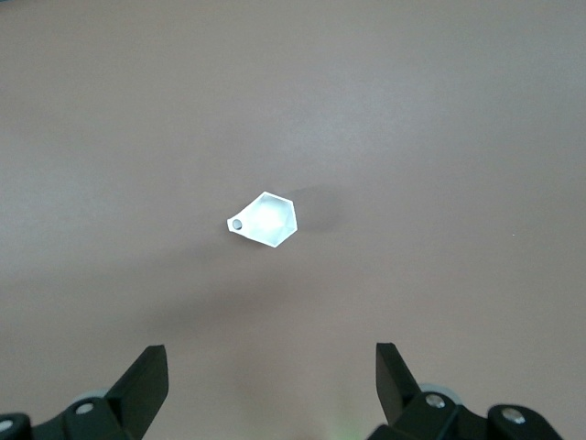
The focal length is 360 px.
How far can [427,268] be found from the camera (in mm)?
643

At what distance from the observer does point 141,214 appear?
0.64m

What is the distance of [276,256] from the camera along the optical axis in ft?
2.11

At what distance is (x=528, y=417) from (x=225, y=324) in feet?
2.02

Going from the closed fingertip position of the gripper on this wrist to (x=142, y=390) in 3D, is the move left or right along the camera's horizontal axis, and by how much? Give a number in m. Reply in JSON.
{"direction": "left", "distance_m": 0.045}

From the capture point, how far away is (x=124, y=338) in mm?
667

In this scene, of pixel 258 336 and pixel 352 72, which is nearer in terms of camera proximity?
pixel 352 72

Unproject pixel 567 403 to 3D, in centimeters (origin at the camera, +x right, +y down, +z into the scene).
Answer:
(52.2, 35.0, 67.6)

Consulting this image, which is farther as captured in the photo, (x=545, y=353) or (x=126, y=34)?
(x=545, y=353)

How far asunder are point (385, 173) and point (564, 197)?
1.062 ft

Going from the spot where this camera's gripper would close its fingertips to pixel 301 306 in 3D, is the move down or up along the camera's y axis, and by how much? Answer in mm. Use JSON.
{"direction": "down", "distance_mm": 98}

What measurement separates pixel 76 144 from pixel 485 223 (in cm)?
74.4

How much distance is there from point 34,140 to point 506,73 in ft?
2.74

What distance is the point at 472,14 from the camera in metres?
0.59

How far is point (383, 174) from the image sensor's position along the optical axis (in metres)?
0.62

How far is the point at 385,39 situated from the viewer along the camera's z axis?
23.45 inches

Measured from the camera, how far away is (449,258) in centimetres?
64.1

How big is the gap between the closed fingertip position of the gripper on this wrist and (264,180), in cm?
48.4

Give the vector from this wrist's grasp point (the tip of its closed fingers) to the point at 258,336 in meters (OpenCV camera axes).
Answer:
(-0.058, 0.157, 0.501)

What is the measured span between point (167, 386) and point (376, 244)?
510 millimetres

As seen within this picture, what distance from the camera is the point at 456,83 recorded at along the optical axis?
60.4 cm

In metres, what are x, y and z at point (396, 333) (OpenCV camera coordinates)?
(0.188, 0.208, 0.659)

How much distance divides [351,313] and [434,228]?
21.5cm

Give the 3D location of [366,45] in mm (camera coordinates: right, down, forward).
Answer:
(121, -298, 597)

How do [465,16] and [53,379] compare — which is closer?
[465,16]
